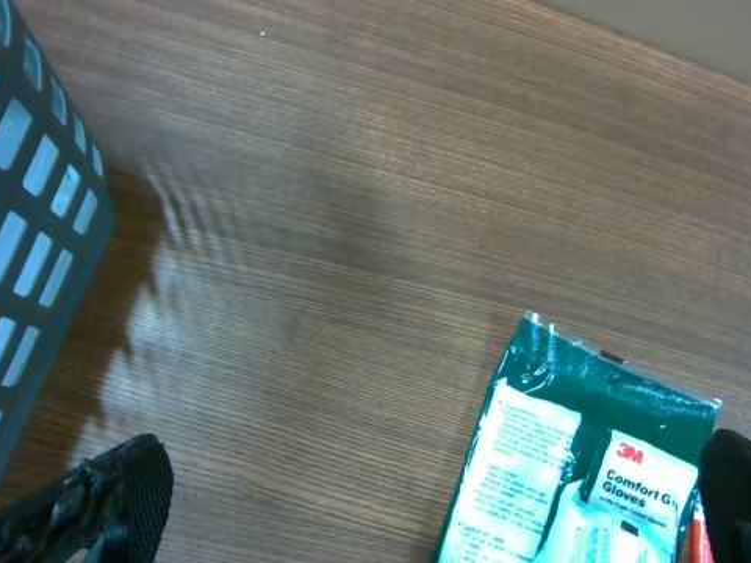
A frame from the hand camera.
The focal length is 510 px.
Prompt: Along the approach axis only, how far from the fingertips to the green package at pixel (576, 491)? Give it in millimetres. Tell me briefly.
Response: 131 mm or so.

Prompt: If the gripper were to line up with the green package, would it shift left or right? Tell me briefly.
Response: That's right.

Prompt: From the hand camera, give the green package's vertical offset from the gripper centerline. Give it in millimetres. Tell me briefly.
Response: Should be 156 mm down.

